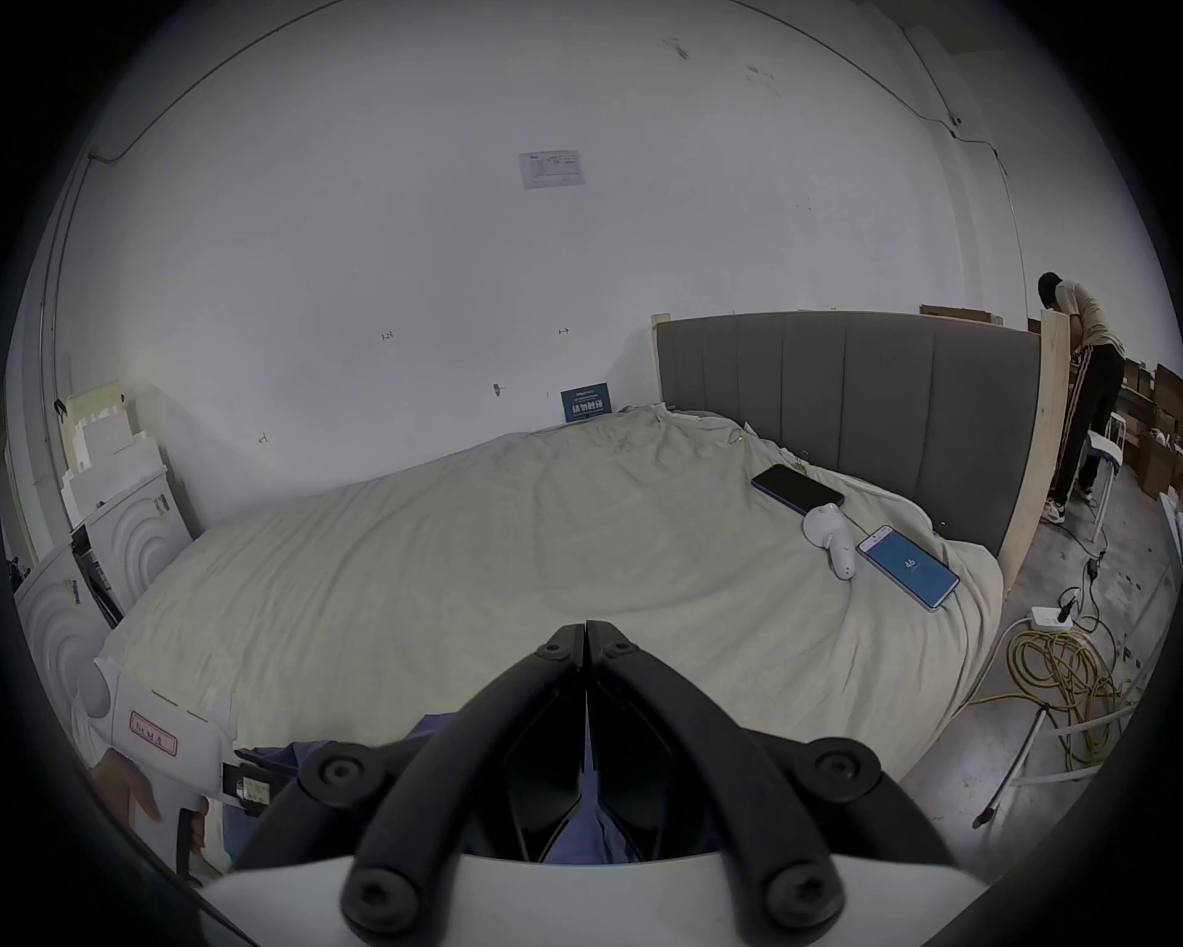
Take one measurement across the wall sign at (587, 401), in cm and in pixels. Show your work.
Actual size: about 17.1 cm
Edge pixels: (564, 407), (608, 397)
Size in the image = sqrt((608 - 564)^2 + (407 - 397)^2) = 45 px
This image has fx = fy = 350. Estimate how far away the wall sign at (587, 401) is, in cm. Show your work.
Distance = focal length * actual size / size in the image = 350 * 17.1 / 45 = 133.0 cm
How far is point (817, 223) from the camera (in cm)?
124.7
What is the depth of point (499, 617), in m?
0.413
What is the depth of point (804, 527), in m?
0.447
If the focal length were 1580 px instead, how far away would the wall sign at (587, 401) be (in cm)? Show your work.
Distance = focal length * actual size / size in the image = 1580 * 17.1 / 45 = 600.4 cm
